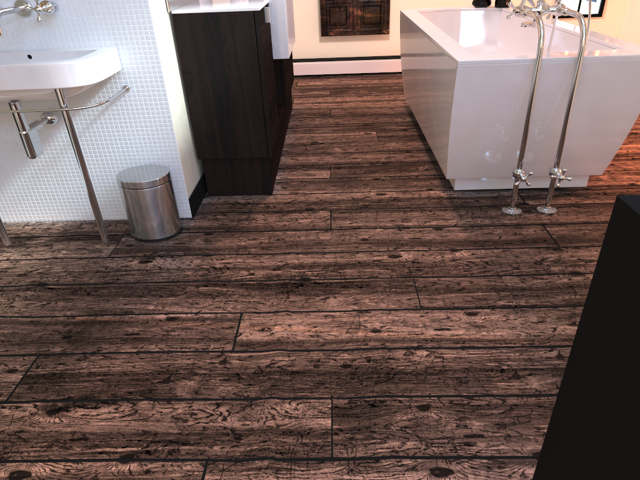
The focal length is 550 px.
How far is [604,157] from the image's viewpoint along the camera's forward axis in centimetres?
252

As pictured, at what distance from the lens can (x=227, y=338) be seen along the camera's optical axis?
1.76m

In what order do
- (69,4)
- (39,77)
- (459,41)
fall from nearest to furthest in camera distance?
(39,77), (69,4), (459,41)

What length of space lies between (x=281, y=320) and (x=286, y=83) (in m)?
2.19

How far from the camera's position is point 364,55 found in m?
5.46

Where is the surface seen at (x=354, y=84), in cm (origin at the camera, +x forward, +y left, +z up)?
(501, -31, 161)

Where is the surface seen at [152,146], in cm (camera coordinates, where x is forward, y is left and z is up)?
(238, 72, 50)

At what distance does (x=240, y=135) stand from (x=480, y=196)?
1.19 metres

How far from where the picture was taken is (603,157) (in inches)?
99.3

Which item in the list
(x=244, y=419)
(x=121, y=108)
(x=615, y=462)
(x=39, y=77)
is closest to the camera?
(x=615, y=462)

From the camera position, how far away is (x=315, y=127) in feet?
12.6

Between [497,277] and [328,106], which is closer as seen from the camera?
[497,277]

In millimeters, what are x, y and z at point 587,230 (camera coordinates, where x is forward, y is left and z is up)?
(2320, -1122, 133)

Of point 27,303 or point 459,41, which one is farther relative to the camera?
point 459,41

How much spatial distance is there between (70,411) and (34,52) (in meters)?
1.42

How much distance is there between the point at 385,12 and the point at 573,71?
11.2 feet

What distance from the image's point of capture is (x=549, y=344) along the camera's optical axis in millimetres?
1679

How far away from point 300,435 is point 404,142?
8.01 feet

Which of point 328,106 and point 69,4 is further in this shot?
point 328,106

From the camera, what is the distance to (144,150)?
7.85 feet

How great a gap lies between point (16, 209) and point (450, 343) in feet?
6.76

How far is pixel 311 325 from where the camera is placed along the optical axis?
5.93ft

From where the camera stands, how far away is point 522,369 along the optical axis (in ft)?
5.21
